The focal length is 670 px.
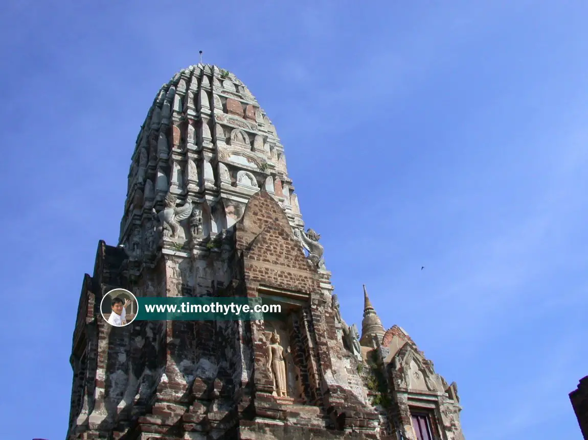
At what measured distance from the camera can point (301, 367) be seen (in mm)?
16156

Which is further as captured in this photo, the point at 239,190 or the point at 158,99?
the point at 158,99

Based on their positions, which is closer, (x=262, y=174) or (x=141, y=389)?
(x=141, y=389)

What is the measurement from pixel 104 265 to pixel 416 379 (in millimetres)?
9631

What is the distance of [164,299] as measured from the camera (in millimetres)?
17031

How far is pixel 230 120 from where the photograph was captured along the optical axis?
23734 millimetres

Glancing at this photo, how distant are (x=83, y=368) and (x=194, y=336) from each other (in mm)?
4514

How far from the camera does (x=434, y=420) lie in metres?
18.9

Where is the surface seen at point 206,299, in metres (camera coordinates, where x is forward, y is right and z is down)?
(17.27, -2.25, 2.05)

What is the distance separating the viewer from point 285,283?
55.9 ft

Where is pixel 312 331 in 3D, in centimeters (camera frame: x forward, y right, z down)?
(1645, 46, 273)

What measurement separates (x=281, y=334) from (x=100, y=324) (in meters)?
4.70

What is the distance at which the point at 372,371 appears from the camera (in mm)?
19109

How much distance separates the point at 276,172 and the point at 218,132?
2.36 metres

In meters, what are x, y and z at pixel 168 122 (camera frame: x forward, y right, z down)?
(24.09, -4.48, -3.48)

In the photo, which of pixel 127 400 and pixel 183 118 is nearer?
pixel 127 400

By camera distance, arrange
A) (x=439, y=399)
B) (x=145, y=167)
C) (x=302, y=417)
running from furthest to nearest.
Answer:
(x=145, y=167) → (x=439, y=399) → (x=302, y=417)

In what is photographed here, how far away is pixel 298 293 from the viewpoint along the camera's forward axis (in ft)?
56.0

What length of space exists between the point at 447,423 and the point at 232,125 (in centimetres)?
1203

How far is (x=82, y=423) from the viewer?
50.7 feet

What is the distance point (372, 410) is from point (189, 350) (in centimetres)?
460

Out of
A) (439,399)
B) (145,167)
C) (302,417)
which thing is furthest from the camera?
(145,167)

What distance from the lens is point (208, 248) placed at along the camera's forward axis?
1830 centimetres
